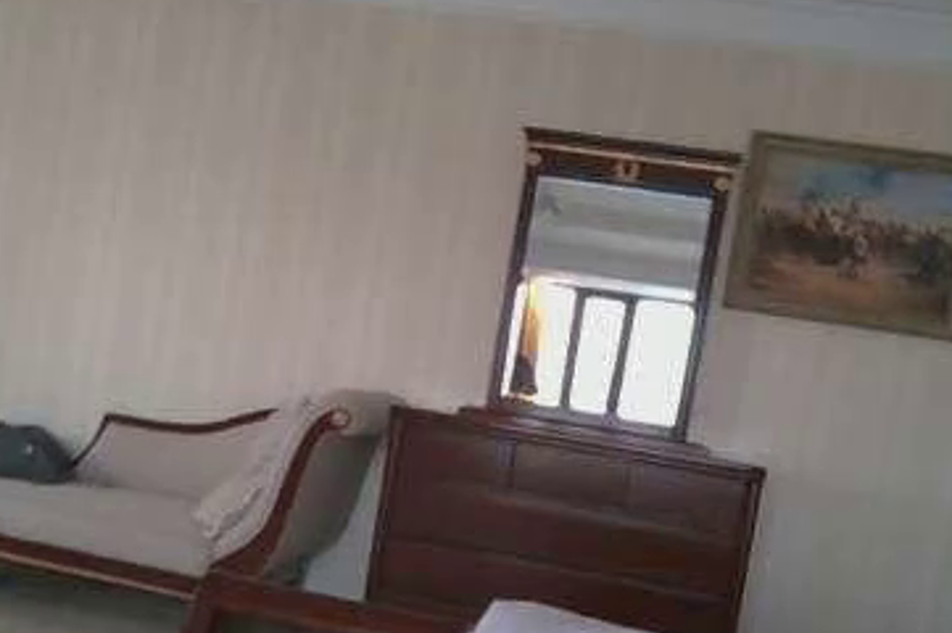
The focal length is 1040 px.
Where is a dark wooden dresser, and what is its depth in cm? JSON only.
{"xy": [613, 528], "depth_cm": 316.9}
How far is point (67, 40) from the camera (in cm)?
388.0
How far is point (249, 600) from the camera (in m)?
1.790
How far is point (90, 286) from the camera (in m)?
3.900
